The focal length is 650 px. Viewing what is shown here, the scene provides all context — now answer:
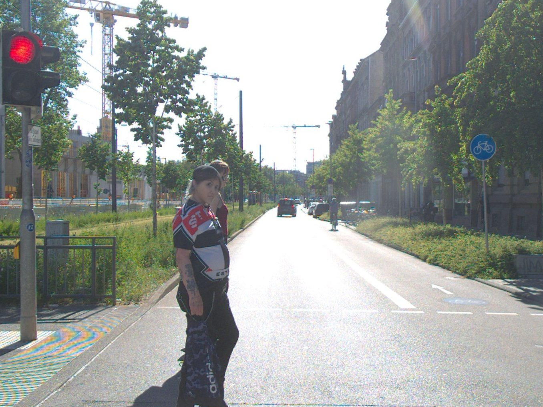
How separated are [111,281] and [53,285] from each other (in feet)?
3.01

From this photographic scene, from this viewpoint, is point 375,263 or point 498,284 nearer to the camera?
point 498,284

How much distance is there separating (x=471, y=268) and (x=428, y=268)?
1.75 meters

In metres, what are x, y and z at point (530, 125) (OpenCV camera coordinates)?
(5.88, -1.70, 14.46)

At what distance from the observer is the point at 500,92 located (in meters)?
15.7

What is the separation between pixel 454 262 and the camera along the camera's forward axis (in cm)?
1615

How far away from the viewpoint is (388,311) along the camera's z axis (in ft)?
30.6

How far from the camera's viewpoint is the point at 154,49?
1623 cm

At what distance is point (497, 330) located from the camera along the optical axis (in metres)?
8.01

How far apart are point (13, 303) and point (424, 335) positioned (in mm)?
5967

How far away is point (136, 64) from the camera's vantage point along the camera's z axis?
1645 cm

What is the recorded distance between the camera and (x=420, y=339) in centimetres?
736

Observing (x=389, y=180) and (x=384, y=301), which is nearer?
(x=384, y=301)

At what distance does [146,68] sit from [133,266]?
223 inches

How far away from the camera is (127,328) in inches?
308

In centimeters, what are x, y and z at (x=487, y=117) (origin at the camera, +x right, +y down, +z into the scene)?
(523, -199, 1549)

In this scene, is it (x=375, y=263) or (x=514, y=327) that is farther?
(x=375, y=263)

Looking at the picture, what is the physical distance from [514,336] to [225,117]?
20525mm

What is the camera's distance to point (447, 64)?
4264 cm

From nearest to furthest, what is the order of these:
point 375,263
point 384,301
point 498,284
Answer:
point 384,301 < point 498,284 < point 375,263

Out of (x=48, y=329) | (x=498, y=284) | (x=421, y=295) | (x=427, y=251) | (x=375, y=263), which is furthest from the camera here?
(x=427, y=251)

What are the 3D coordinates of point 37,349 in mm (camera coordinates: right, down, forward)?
(-2393, 1425, 6696)

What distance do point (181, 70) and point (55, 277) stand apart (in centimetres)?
664
